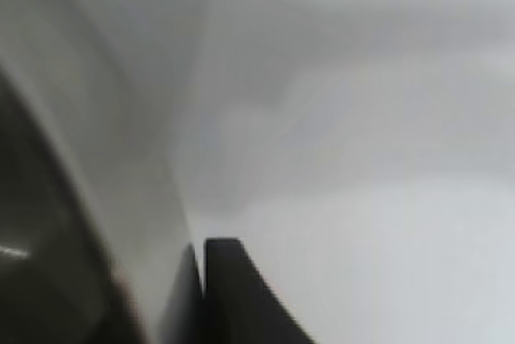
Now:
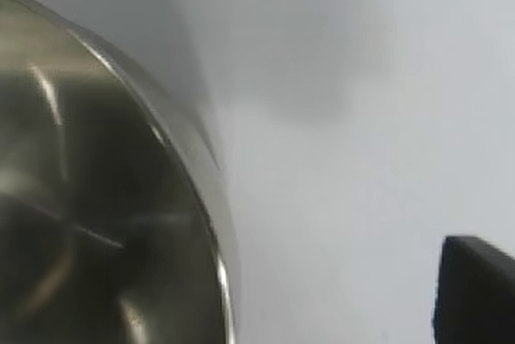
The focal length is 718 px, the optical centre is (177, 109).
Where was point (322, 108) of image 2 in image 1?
[423, 83]
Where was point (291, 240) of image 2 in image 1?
[335, 285]
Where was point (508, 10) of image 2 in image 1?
out of view
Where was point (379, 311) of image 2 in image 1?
out of view
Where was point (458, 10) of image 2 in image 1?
out of view
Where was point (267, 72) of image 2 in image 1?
[338, 10]
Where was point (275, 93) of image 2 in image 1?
[347, 47]
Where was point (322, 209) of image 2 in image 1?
[394, 244]
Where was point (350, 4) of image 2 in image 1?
out of view
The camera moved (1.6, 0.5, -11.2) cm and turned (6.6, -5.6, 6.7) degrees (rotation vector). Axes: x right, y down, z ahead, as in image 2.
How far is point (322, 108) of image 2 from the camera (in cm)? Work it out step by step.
In image 1: (423, 83)
Lens distortion: small
Without the rotation = (423, 83) rotated by (-6.6, 5.6, -6.7) degrees = (504, 132)
Disparity in x = 504 - 322 = 182 px
Pixels from centre = 504 - 177 = 327 px
Depth = (focal length * move right - pixels from centre * move ahead) / disparity = (718 * 1.6 - 327 * (-11.2)) / 182 = (1148.8 - (-3662.4)) / 182 = 4811.2 / 182 = 26.4 cm
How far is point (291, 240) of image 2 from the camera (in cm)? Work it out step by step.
In image 1: (335, 285)
Lens distortion: small
Without the rotation = (335, 285) rotated by (-6.6, 5.6, -6.7) degrees = (443, 357)
Disparity in x = 443 - 291 = 152 px
Pixels from centre = 443 - 177 = 266 px
Depth = (focal length * move right - pixels from centre * move ahead) / disparity = (718 * 1.6 - 266 * (-11.2)) / 152 = (1148.8 - (-2979.2)) / 152 = 4128 / 152 = 27.2 cm
